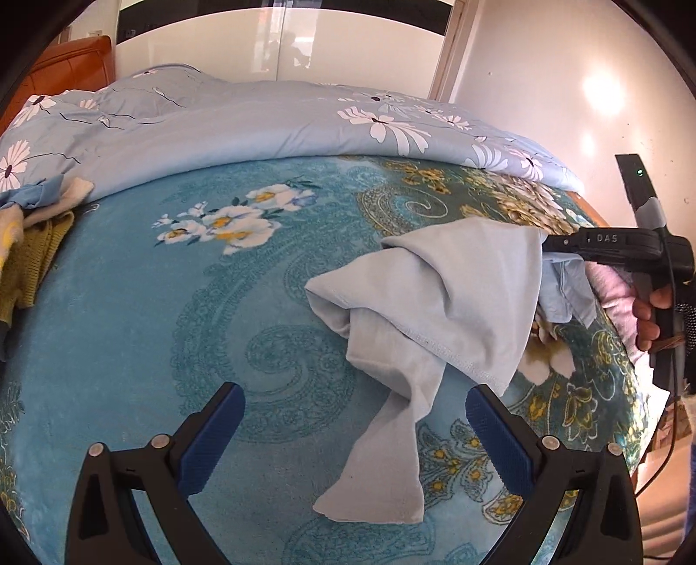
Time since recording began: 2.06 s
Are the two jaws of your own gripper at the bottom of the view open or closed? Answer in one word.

Open

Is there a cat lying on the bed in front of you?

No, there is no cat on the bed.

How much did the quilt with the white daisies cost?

I can't tell the quilt's price from the photo.

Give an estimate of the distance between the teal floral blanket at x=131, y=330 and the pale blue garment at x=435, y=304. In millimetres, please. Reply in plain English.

The vector from the teal floral blanket at x=131, y=330 to the pale blue garment at x=435, y=304 has a length of 280 millimetres.

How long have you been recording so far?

2.06 s

